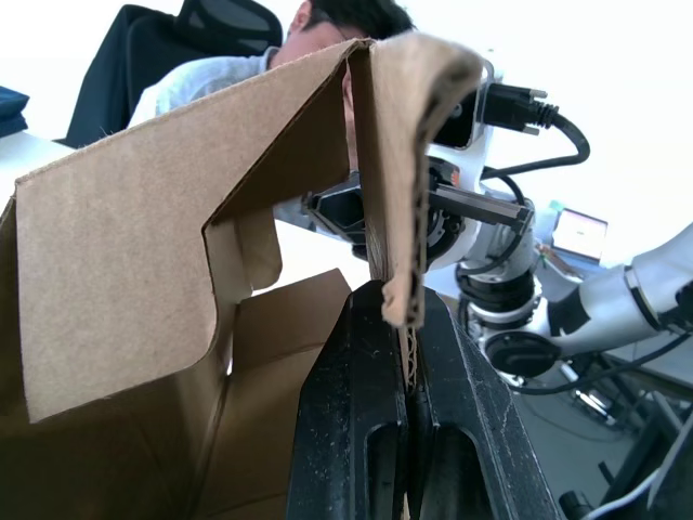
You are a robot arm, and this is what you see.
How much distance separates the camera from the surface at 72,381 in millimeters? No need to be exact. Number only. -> 63
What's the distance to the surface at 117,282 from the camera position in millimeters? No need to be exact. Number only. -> 64
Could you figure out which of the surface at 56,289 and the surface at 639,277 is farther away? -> surface at 639,277
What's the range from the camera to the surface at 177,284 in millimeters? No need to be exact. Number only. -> 62
